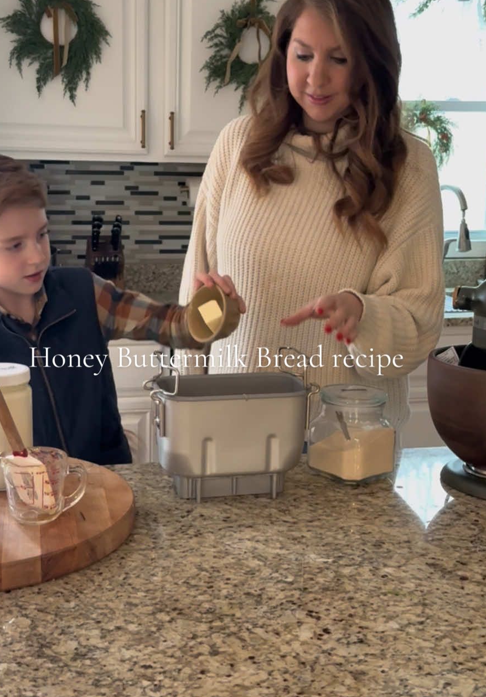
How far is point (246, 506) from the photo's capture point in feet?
4.15

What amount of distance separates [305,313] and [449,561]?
43 cm

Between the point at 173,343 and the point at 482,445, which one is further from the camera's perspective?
the point at 173,343

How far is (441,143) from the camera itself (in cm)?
367

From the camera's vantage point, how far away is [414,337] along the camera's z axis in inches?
68.3

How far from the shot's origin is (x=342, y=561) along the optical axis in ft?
3.61

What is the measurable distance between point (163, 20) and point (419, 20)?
118cm

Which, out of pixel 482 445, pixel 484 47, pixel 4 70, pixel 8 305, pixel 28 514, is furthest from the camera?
pixel 484 47

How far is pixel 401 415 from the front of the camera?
1936mm

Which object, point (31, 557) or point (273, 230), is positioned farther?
point (273, 230)

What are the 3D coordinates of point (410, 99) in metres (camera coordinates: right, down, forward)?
(0.67, -1.00, 3.64)

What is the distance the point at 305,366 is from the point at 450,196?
214cm

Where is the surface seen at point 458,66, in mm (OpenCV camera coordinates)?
(872, -1141, 3686)

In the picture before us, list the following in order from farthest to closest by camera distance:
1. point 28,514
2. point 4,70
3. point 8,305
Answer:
1. point 4,70
2. point 8,305
3. point 28,514

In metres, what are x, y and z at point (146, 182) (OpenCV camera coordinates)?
(-0.36, -0.62, 3.36)

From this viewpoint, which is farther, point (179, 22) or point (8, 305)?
point (179, 22)

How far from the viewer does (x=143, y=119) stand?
2946 millimetres

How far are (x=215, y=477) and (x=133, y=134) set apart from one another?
1952mm

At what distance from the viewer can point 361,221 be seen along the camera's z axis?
5.82 feet

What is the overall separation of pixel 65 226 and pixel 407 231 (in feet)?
5.99

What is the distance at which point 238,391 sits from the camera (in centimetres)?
132

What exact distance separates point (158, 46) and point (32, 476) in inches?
85.0

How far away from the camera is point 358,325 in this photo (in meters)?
1.56
